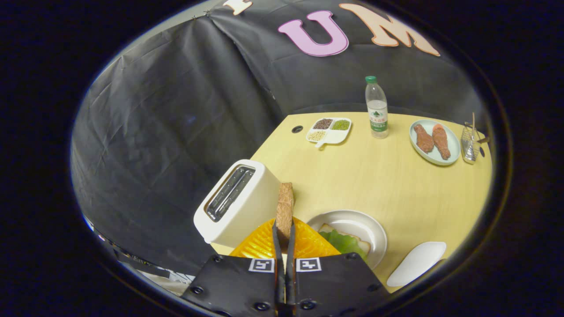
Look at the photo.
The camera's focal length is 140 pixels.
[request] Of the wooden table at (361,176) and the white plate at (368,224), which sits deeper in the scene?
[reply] the wooden table
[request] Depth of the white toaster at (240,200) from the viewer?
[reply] about 23.9cm
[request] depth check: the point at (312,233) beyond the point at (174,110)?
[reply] nope
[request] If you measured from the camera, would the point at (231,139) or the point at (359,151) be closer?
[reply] the point at (359,151)
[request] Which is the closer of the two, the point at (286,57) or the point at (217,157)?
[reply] the point at (286,57)
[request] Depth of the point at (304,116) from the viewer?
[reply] about 71.7cm
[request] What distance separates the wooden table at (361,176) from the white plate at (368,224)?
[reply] about 15.5cm
